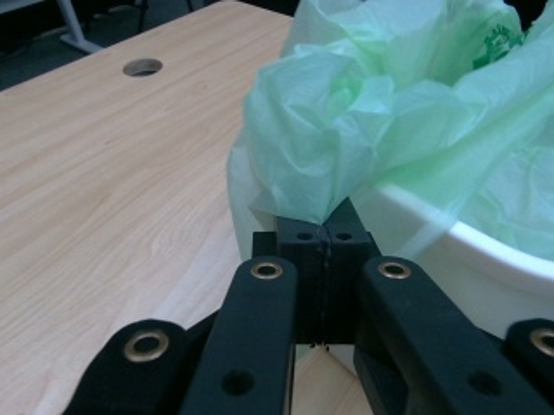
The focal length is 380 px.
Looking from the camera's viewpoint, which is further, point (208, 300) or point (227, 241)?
point (227, 241)

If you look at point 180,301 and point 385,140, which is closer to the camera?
point 385,140

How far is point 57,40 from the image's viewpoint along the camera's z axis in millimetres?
2011

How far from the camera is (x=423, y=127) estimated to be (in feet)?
0.37

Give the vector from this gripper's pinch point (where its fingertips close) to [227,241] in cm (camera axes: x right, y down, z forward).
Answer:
(-4.7, 1.8, 17.5)

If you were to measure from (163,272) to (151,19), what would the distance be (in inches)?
84.97

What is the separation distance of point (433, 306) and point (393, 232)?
69mm

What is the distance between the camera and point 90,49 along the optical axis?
1862 mm

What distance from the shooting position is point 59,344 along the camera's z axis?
23.2cm

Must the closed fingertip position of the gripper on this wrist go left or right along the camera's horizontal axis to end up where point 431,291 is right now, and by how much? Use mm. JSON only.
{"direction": "right", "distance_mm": 19}

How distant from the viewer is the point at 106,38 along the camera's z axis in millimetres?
1968

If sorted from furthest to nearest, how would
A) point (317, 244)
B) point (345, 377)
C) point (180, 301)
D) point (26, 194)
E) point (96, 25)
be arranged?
point (96, 25), point (26, 194), point (180, 301), point (345, 377), point (317, 244)

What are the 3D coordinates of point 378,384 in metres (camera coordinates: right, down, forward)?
(0.020, 0.035, 0.073)

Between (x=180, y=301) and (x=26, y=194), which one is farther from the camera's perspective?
(x=26, y=194)

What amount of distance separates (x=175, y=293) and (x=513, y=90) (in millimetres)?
223

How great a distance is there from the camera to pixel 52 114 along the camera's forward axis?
405mm

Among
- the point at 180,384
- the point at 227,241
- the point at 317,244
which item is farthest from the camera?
the point at 227,241

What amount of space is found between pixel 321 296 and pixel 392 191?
0.160ft

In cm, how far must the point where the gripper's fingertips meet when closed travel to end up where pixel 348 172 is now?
2.2

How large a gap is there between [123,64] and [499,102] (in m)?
0.47

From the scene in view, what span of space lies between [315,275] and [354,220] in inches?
0.76

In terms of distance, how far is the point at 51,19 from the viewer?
2036 millimetres

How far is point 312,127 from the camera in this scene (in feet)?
0.33

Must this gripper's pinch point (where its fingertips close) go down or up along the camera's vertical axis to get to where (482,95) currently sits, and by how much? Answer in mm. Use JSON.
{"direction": "up", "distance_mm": 44}

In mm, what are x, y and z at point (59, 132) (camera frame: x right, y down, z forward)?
(-222, -77, 383)

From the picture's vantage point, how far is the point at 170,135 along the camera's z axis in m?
0.38

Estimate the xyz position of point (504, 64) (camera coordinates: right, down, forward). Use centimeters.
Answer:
(8.2, -5.1, 13.4)
